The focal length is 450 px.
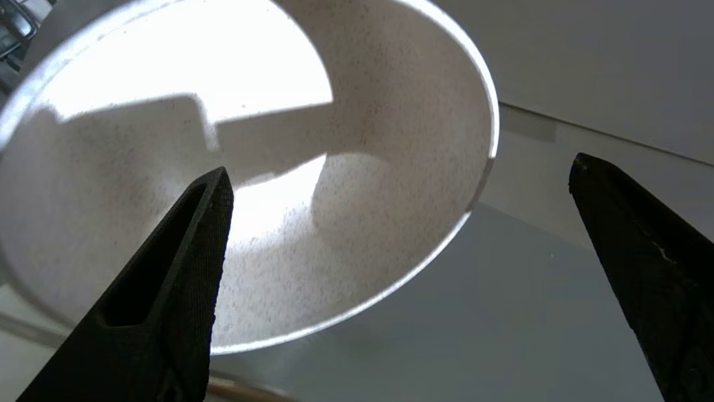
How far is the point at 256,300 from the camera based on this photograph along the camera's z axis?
0.180 m

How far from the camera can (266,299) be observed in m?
0.179

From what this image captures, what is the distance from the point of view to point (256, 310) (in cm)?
17.6

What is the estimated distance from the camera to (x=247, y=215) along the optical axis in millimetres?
195

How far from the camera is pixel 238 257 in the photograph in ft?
0.629

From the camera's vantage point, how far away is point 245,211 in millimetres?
195
